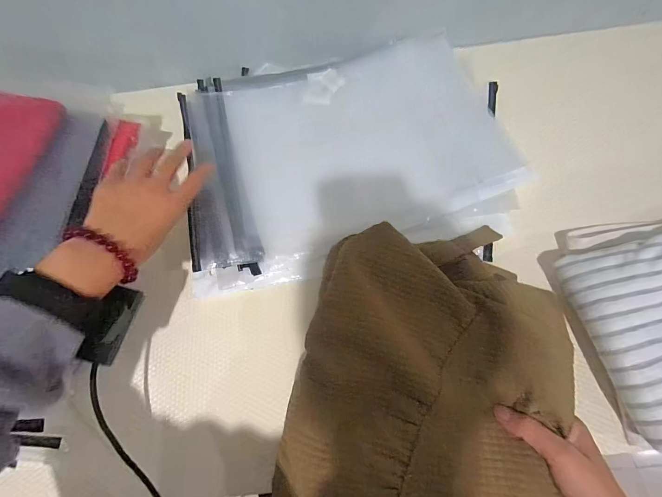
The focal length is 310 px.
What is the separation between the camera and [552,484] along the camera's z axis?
260 mm

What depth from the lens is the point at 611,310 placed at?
316 millimetres

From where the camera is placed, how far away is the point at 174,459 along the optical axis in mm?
338

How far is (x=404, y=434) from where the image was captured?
276 millimetres

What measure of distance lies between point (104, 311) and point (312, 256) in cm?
22.3

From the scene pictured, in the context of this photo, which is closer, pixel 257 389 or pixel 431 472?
pixel 431 472

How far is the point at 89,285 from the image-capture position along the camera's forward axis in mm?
258

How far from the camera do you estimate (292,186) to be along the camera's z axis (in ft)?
1.429

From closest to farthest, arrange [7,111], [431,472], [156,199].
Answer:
[431,472], [156,199], [7,111]

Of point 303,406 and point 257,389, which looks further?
point 257,389

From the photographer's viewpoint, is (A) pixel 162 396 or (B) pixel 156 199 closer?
(B) pixel 156 199

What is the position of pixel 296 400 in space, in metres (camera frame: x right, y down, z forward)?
(-0.032, 0.142, 0.294)

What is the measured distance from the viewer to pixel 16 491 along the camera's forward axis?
0.346 m

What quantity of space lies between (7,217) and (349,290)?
0.365 m

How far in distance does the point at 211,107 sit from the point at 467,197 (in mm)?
394

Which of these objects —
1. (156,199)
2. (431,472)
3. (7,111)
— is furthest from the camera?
(7,111)

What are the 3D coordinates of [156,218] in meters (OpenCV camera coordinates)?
(-0.172, -0.029, 0.308)

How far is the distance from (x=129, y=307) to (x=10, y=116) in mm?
279

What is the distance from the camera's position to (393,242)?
0.336 metres

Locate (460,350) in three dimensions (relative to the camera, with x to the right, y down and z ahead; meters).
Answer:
(0.130, 0.103, 0.315)

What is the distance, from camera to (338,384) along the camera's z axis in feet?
0.960

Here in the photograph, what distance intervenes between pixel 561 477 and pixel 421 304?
173 mm

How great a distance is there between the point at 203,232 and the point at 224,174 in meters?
0.091
